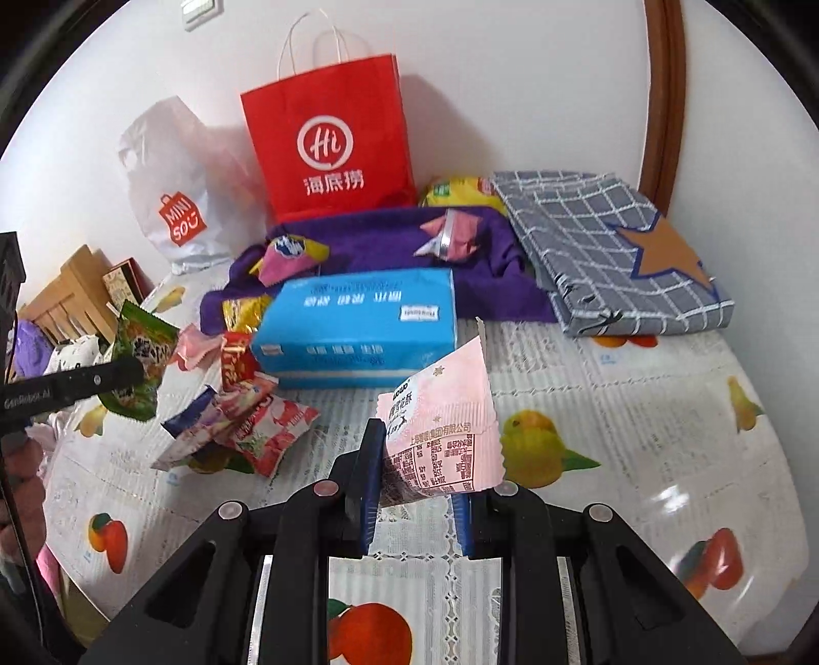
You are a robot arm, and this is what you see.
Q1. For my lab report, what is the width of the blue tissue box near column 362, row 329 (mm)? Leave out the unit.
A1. 93

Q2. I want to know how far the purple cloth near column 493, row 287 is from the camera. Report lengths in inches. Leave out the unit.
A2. 10.9

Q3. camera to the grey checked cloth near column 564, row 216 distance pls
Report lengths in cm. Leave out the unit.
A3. 38.6

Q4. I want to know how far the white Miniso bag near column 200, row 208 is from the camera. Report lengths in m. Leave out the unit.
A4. 0.379

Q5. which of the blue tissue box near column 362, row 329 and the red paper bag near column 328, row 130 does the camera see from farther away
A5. red paper bag

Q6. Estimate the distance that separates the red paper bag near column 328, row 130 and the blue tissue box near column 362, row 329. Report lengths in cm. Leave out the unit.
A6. 32.6

